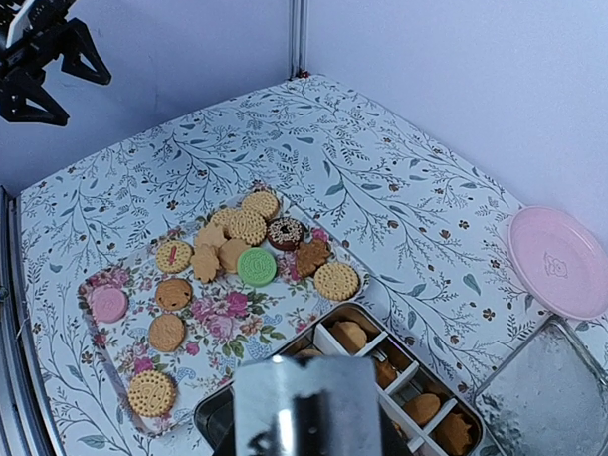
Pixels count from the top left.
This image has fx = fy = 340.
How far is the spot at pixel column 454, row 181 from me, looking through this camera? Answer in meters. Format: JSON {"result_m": 0.506}
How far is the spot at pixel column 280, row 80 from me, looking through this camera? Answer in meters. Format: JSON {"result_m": 0.803}
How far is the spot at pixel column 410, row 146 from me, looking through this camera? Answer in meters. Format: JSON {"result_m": 0.564}
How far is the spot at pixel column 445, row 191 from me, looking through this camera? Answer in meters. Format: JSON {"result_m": 0.490}
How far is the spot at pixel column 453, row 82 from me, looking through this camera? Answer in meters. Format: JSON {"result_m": 0.504}
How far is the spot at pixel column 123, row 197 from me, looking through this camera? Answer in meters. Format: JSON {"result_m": 0.463}
